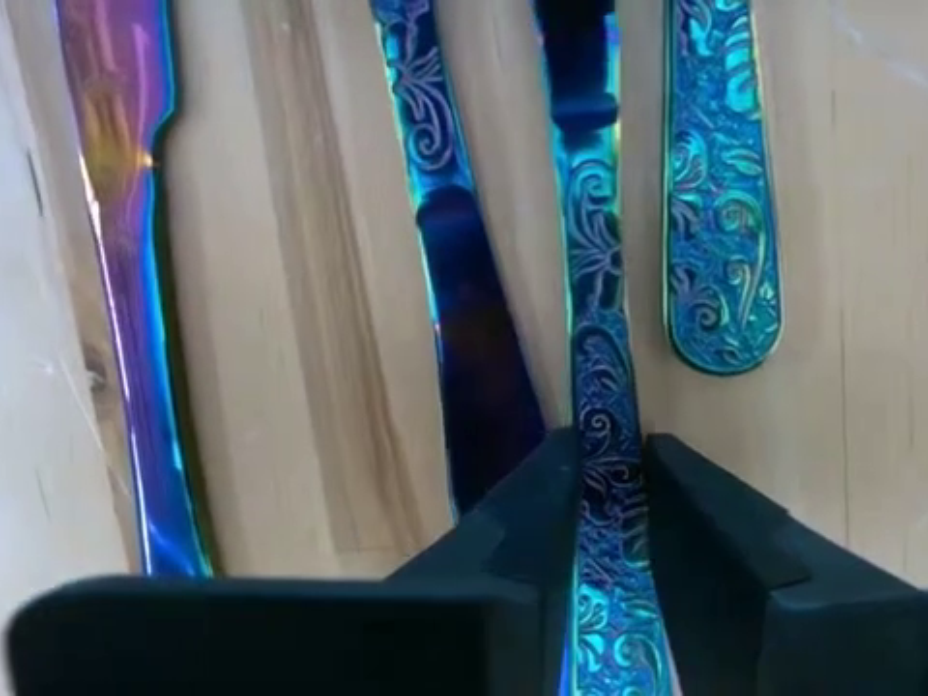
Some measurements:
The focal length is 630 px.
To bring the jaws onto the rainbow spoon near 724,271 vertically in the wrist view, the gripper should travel 3 cm up.
